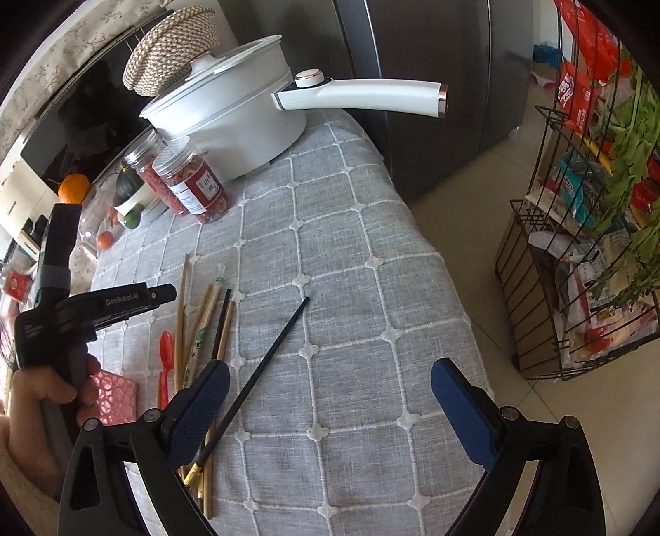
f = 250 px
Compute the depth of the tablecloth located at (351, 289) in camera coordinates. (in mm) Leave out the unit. 230
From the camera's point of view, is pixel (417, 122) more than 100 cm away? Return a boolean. False
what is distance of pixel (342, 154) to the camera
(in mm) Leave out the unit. 312
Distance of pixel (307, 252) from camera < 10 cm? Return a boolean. False
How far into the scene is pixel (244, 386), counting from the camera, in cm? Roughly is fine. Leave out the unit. 21
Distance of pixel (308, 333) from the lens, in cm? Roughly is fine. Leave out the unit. 22
